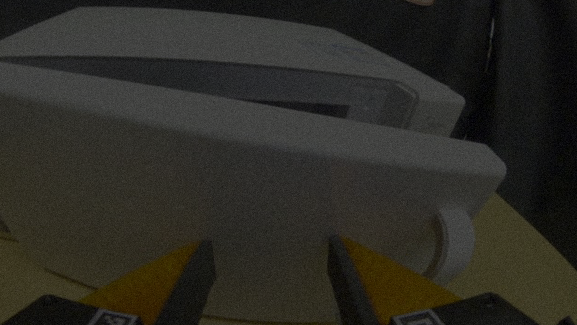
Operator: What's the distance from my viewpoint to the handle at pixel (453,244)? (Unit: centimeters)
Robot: ~14.4 cm
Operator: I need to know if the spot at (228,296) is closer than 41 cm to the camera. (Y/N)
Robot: Y
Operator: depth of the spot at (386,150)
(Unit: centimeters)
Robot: ~12.8 cm
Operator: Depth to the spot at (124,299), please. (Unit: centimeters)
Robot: ~8.7 cm
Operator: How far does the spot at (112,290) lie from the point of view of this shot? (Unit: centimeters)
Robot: ~9.1 cm
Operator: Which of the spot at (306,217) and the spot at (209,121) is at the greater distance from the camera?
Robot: the spot at (306,217)
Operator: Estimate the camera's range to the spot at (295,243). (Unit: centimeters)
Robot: ~16.1 cm
